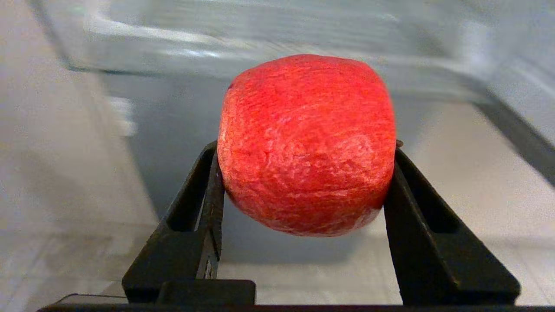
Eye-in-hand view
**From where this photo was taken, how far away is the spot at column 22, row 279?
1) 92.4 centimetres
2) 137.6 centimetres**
1

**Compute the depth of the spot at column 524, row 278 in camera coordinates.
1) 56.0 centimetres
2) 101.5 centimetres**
2

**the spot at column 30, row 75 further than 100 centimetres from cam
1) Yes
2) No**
2

